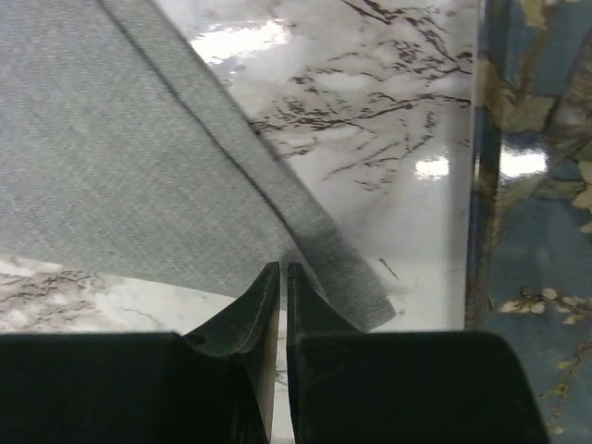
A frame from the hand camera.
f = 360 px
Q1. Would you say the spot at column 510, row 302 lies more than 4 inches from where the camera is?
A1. yes

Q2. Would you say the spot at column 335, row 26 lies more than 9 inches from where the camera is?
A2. no

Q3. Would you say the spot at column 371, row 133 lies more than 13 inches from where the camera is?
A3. no

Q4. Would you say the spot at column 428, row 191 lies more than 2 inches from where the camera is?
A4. yes

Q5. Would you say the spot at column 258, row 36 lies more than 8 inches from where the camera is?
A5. no

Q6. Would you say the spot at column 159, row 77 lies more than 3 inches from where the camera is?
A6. yes

